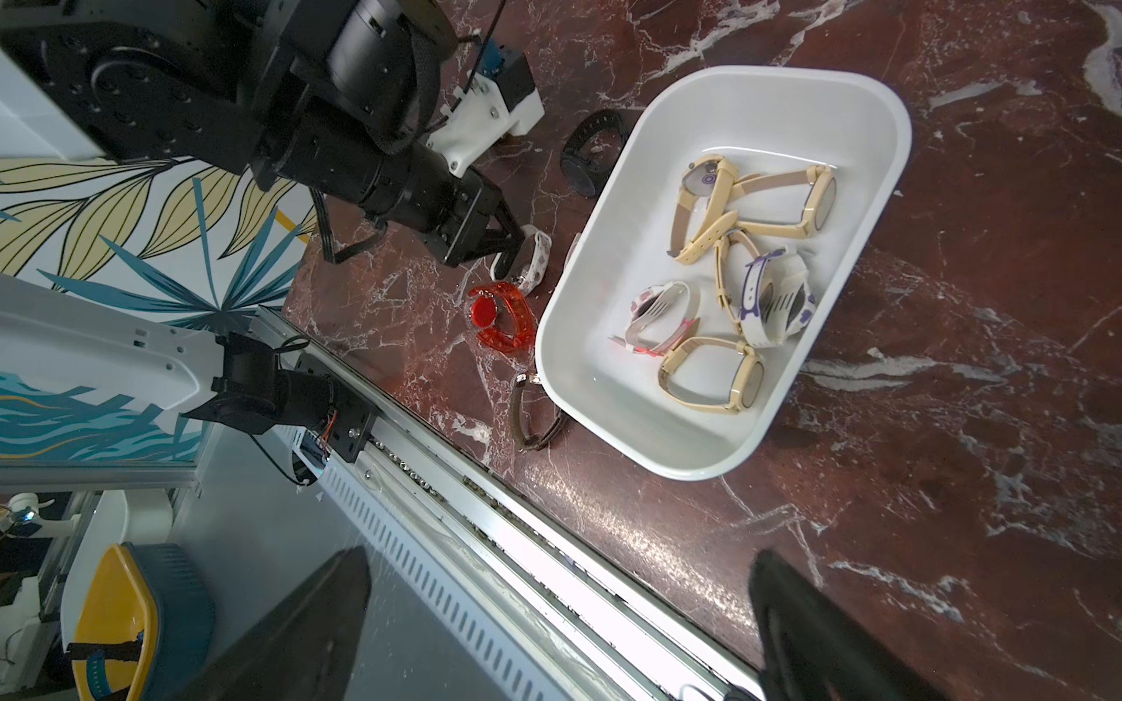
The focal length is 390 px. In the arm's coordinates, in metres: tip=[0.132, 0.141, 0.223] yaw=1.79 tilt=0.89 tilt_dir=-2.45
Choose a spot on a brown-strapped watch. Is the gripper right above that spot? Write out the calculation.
Brown-strapped watch: pixel (533, 418)
Spot straight below the gripper: (704, 509)
Offset right in the picture ~ -0.143 m
Offset up in the picture ~ 0.068 m
Picture right, in the arm's axes = (cos(yaw), sin(yaw)) = (cos(1.79), sin(1.79)) = (-0.217, 0.976)
Picture up, in the arm's axes = (-sin(yaw), cos(yaw)) = (-0.976, -0.217)
Move = offset right * picture right + offset up * picture up = -0.143 * (-0.217, 0.976) + 0.068 * (-0.976, -0.217) = (-0.035, -0.154) m
Target = tip + move = (0.132, 0.141) + (-0.035, -0.154) = (0.097, -0.013) m
Length of the move = sqrt((-0.035)**2 + (-0.154)**2) = 0.158 m
Lined up (within 0.02 m)? 0.158 >= 0.02, so no
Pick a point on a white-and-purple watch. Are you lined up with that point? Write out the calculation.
White-and-purple watch: pixel (771, 298)
Spot straight below the gripper: (704, 509)
Offset right in the picture ~ 0.059 m
Offset up in the picture ~ 0.123 m
Picture right, in the arm's axes = (cos(yaw), sin(yaw)) = (cos(1.79), sin(1.79)) = (-0.217, 0.976)
Picture up, in the arm's axes = (-sin(yaw), cos(yaw)) = (-0.976, -0.217)
Move = offset right * picture right + offset up * picture up = 0.059 * (-0.217, 0.976) + 0.123 * (-0.976, -0.217) = (-0.133, 0.031) m
Target = tip + move = (0.132, 0.141) + (-0.133, 0.031) = (-0.001, 0.172) m
Length of the move = sqrt((-0.133)**2 + 0.031**2) = 0.137 m
Lined up (within 0.02 m)? 0.137 >= 0.02, so no
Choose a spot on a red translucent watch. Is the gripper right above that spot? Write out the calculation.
Red translucent watch: pixel (501, 317)
Spot straight below the gripper: (704, 509)
Offset right in the picture ~ -0.164 m
Offset up in the picture ~ 0.154 m
Picture right, in the arm's axes = (cos(yaw), sin(yaw)) = (cos(1.79), sin(1.79)) = (-0.217, 0.976)
Picture up, in the arm's axes = (-sin(yaw), cos(yaw)) = (-0.976, -0.217)
Move = offset right * picture right + offset up * picture up = -0.164 * (-0.217, 0.976) + 0.154 * (-0.976, -0.217) = (-0.115, -0.193) m
Target = tip + move = (0.132, 0.141) + (-0.115, -0.193) = (0.017, -0.052) m
Length of the move = sqrt((-0.115)**2 + (-0.193)**2) = 0.225 m
Lined up (within 0.02 m)? 0.225 >= 0.02, so no
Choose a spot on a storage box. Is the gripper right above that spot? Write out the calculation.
Storage box: pixel (771, 75)
Spot straight below the gripper: (704, 509)
Offset right in the picture ~ 0.078 m
Offset up in the picture ~ 0.248 m
Picture right, in the arm's axes = (cos(yaw), sin(yaw)) = (cos(1.79), sin(1.79)) = (-0.217, 0.976)
Picture up, in the arm's axes = (-sin(yaw), cos(yaw)) = (-0.976, -0.217)
Move = offset right * picture right + offset up * picture up = 0.078 * (-0.217, 0.976) + 0.248 * (-0.976, -0.217) = (-0.259, 0.022) m
Target = tip + move = (0.132, 0.141) + (-0.259, 0.022) = (-0.127, 0.163) m
Length of the move = sqrt((-0.259)**2 + 0.022**2) = 0.260 m
Lined up (within 0.02 m)? 0.260 >= 0.02, so no
